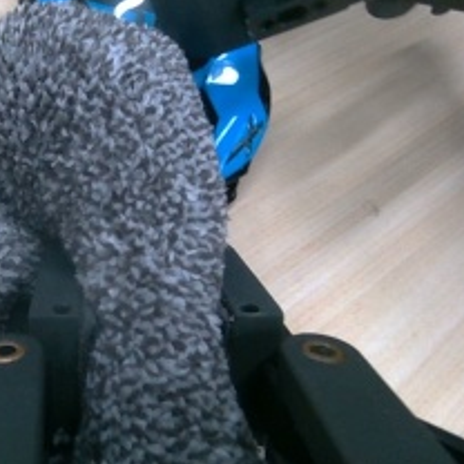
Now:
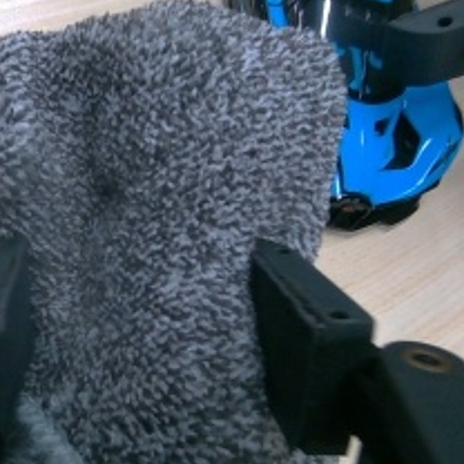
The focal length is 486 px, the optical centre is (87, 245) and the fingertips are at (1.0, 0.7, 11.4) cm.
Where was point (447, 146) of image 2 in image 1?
[249, 127]
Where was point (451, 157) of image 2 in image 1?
[257, 140]
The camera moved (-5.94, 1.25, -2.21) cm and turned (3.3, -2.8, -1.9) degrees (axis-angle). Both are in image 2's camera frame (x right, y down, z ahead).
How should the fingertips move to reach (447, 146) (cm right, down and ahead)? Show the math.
Match in image 1: (249, 127)
Lens distortion: small
Corrected for the turn = (249, 127) rotated by (-3.3, 2.8, 1.9) degrees = (277, 160)
Shift in x = 277 − 447 = -170 px
Pixels from centre = 277 − 87 = 190 px
Depth = (focal length × move right − pixels from centre × move ahead) ÷ shift = (486 × (-5.94) − 190 × (-2.21)) ÷ (-170) = (-2886.84 − (-419.9)) ÷ (-170) = -2466.94 ÷ (-170) = 14.5 cm
Right of the camera ≈ 10.9 cm
Down from the camera ≈ -3.0 cm
Offset = (right, down, depth) − fingertips = (10.9, -3.0, 14.5) − (1.0, 0.7, 11.4) = (9.9, -3.7, 3.1) cm
Between the fingers? no
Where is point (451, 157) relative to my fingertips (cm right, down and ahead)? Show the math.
Match in image 1: (257, 140)
Lens distortion: small
Corrected for the turn = (257, 140) rotated by (-3.3, 2.8, 1.9) degrees = (285, 173)
Shift in x = 285 − 451 = -166 px
Pixels from centre = 285 − 87 = 198 px
Depth = (focal length × move right − pixels from centre × move ahead) ÷ shift = (486 × (-5.94) − 198 × (-2.21)) ÷ (-166) = (-2886.84 − (-437.58)) ÷ (-166) = -2449.26 ÷ (-166) = 14.8 cm
Right of the camera = (x − centre x) × depth ÷ focal length = (451 − 87) × 14.8 ÷ 486 = 11.1 cm
Down from the camera = (y − centre y) × depth ÷ focal length = (157 − 245) × 14.8 ÷ 486 = -2.7 cm
Offset = (right, down, depth) − fingertips = (11.1, -2.7, 14.8) − (1.0, 0.7, 11.4) = (10.1, -3.4, 3.4) cm
Between the fingers? no
